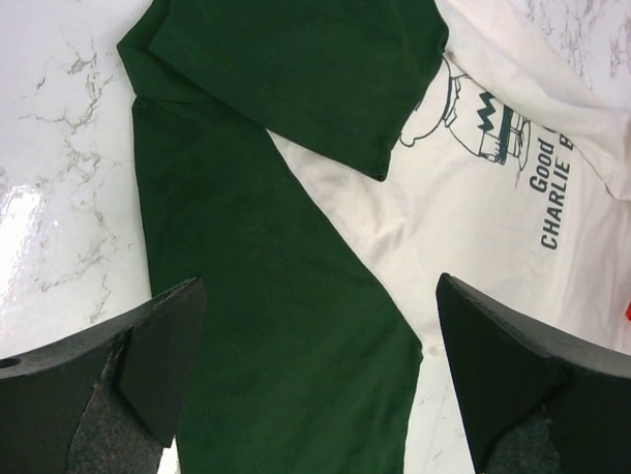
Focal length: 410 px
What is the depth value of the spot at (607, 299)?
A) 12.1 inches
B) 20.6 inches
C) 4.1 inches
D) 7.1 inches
B)
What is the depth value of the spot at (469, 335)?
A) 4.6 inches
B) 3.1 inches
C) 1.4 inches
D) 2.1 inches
A)
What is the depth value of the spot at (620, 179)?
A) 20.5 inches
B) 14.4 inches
A)
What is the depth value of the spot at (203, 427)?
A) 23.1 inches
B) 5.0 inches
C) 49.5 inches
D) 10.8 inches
D)
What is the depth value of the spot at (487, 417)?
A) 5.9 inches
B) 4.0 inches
B)
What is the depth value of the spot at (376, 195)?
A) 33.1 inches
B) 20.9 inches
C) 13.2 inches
C)
